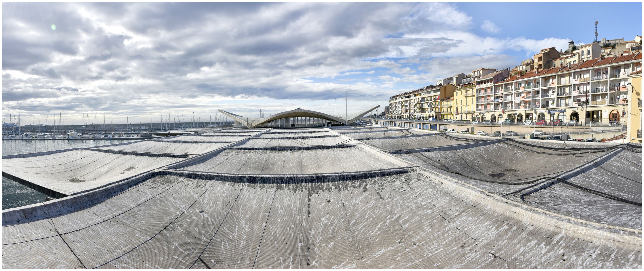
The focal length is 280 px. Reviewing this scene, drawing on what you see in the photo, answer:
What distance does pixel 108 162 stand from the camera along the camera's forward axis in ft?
74.5

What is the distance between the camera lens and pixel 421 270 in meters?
6.89

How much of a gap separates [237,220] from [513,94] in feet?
229

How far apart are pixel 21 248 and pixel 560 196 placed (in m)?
17.2

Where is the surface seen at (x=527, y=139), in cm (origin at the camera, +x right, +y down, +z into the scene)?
(1993, 37, 2689)

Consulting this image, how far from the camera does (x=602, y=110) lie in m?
45.1

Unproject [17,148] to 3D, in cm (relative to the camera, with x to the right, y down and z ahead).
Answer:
(-6386, 262, 5816)

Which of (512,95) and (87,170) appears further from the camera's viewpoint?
(512,95)

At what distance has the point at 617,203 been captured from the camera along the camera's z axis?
9.62m

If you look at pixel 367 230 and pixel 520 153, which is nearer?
pixel 367 230

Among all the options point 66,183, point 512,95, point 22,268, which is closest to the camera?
point 22,268

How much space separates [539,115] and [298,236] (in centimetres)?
6530

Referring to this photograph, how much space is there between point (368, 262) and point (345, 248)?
0.90 meters

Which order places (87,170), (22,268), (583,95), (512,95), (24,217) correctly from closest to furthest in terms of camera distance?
(22,268), (24,217), (87,170), (583,95), (512,95)

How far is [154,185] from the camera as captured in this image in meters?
12.8

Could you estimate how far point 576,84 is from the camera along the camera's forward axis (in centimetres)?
4984

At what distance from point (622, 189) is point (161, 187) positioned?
21.8 metres

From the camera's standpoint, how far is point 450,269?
685 cm

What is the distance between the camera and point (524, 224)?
7918mm

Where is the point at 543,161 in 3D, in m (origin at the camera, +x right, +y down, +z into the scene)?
(15.67, 1.86, 19.61)

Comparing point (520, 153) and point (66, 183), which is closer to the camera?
point (66, 183)

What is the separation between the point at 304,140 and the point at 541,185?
24.6 metres

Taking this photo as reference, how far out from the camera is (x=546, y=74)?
54.8 metres
